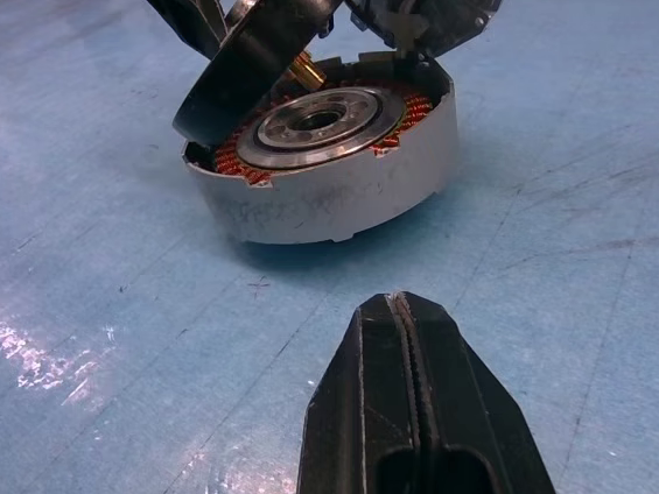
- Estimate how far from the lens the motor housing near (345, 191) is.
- around 13.5 centimeters
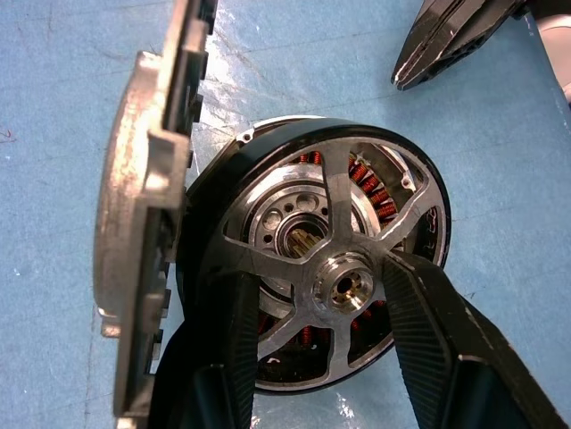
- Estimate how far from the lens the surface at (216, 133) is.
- around 16.5 centimeters
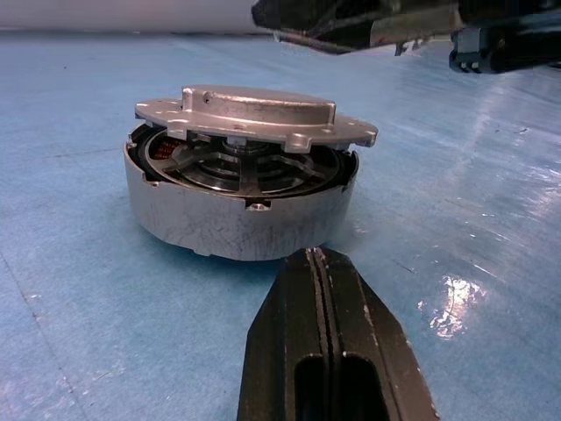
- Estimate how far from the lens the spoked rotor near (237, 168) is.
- around 12.6 centimeters
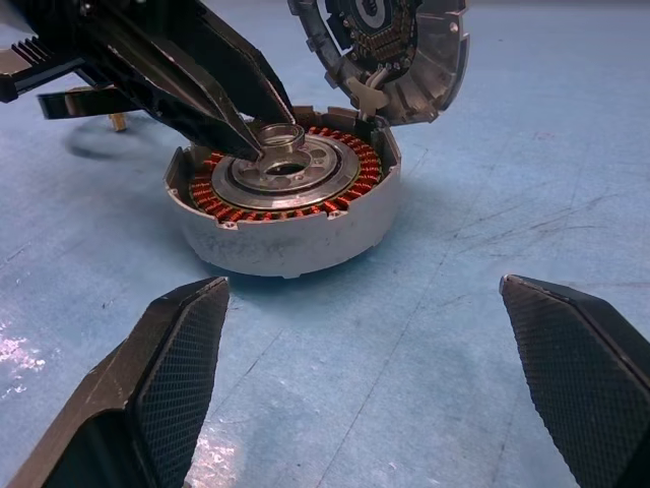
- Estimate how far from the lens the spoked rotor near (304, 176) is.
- around 16.3 centimeters
